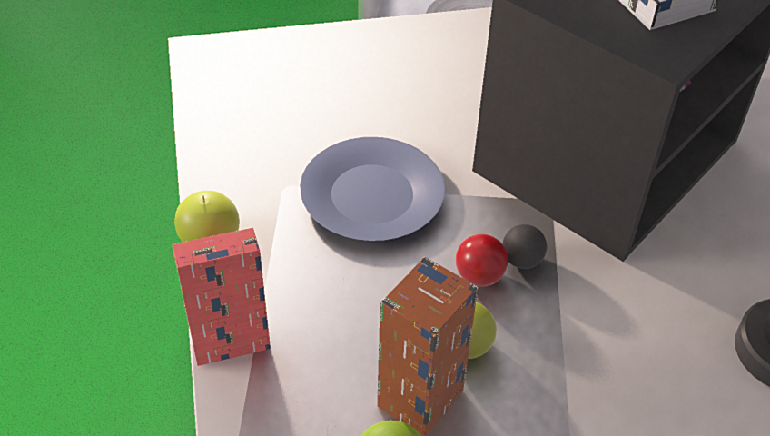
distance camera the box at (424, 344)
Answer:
about 1.01 metres
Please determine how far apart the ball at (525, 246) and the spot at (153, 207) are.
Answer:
about 1.47 metres
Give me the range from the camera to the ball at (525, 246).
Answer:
about 1.26 metres
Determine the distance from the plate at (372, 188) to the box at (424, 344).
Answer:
about 0.42 metres
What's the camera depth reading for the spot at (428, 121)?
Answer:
about 1.49 metres
